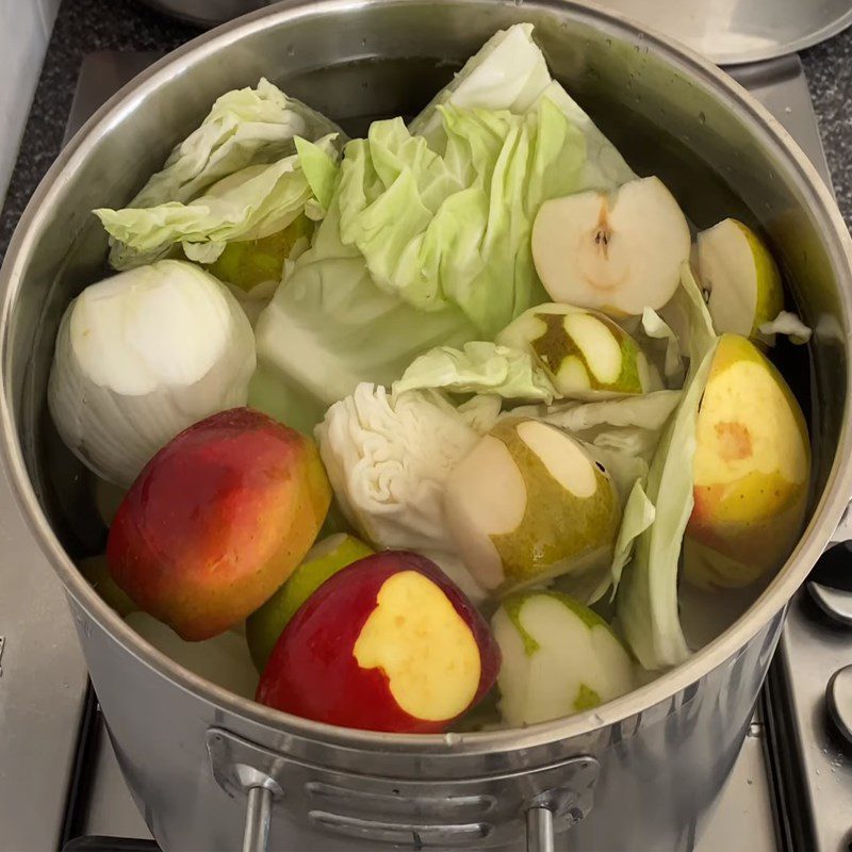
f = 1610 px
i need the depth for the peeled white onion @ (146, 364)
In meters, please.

0.534

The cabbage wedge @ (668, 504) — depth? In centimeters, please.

51.2

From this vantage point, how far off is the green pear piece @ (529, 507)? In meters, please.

0.506

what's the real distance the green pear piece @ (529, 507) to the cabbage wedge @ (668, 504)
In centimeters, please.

4.5

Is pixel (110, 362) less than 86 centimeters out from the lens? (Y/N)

Y

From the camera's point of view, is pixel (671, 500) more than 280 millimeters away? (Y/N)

Y

